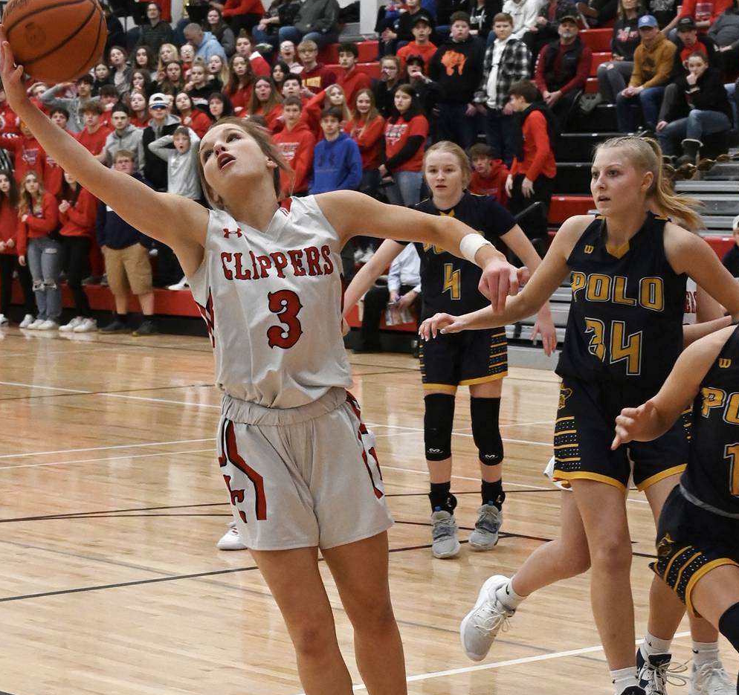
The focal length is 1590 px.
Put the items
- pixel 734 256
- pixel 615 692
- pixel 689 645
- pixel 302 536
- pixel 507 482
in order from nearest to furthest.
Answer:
pixel 302 536
pixel 615 692
pixel 689 645
pixel 507 482
pixel 734 256

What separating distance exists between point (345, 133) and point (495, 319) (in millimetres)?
12475

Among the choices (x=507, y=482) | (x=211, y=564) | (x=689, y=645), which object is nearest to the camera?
(x=689, y=645)

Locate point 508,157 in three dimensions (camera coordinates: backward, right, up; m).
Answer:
(-16.55, 1.44, 1.97)

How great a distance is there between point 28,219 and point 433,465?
12.4 metres

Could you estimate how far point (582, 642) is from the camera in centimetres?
562

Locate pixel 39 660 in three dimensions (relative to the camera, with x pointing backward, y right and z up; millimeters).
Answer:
(-5325, -1105, -1047)

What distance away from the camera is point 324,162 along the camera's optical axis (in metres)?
16.6

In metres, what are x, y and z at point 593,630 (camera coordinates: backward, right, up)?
(-5.81, 0.82, -1.04)

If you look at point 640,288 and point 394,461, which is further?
point 394,461

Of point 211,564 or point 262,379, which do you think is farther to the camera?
point 211,564

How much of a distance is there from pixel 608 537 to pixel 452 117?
42.5 feet

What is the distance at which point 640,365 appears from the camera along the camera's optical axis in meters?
4.62

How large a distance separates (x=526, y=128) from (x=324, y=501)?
12.5 meters

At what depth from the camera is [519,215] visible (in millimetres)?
15526

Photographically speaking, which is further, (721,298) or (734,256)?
(734,256)

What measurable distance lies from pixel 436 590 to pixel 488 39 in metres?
12.7

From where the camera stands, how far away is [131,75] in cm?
2175

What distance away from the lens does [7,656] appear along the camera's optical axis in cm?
538

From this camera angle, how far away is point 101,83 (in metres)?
22.4

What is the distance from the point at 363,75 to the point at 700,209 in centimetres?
458

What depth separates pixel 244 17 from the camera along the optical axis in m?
22.9

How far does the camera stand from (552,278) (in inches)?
187
